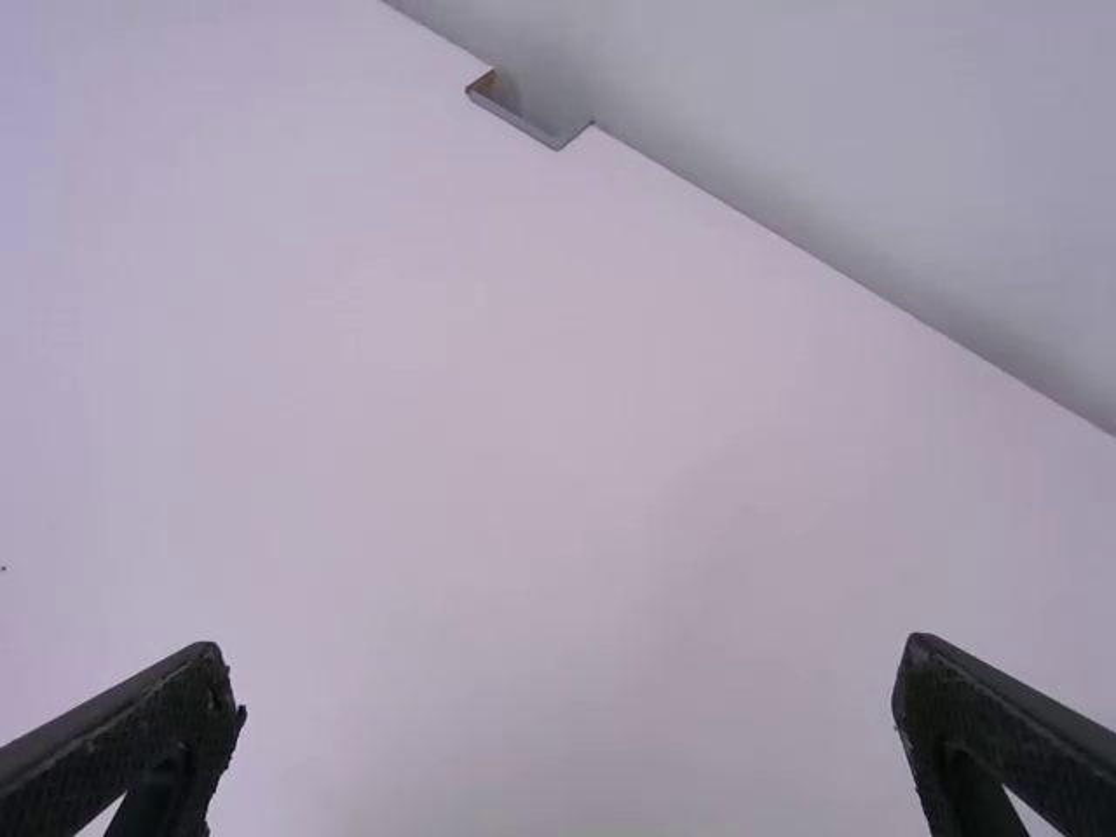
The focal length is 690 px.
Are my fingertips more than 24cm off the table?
no
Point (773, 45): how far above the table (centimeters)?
about 6.7cm
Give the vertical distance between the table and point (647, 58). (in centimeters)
about 3.3cm
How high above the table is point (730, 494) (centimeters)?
about 0.0cm
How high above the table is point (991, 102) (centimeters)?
about 8.6cm
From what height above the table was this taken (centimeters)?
about 23.5cm
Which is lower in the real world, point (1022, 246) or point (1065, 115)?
point (1022, 246)
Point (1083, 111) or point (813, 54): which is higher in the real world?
point (1083, 111)
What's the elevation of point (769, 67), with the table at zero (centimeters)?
about 5.7cm
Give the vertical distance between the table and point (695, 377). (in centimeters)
about 0.0cm
